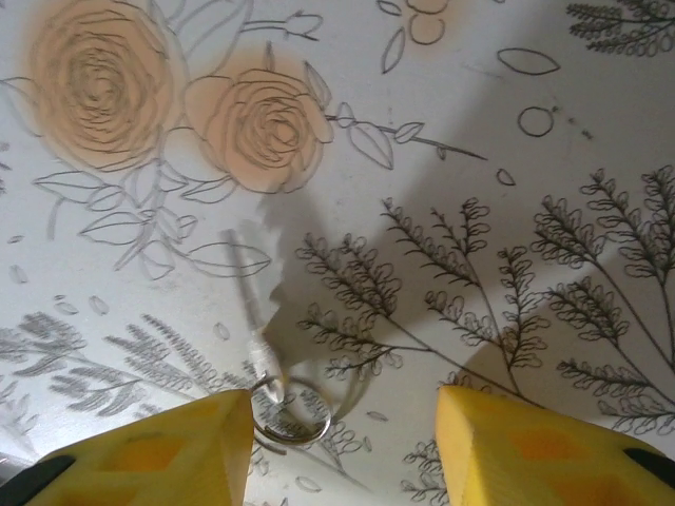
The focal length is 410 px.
Input: the key @ 252,300 or the spot at pixel 654,170 nearer to camera
Output: The spot at pixel 654,170.
Input: Is the spot at pixel 497,207 more distant from the camera than 180 mm? Write 1 for yes and 0 for no.
Output: 0
Input: What's the camera depth reading for the spot at pixel 135,269 (mm)?
Output: 101 mm.
Input: what depth is the spot at pixel 398,15 at
Report lengths in mm.
Output: 80 mm.
Input: Camera distance of the spot at pixel 169,64 (mm)?
Output: 91 mm.
Input: The spot at pixel 274,384 is how far from the camera (mm)?
Output: 99 mm.
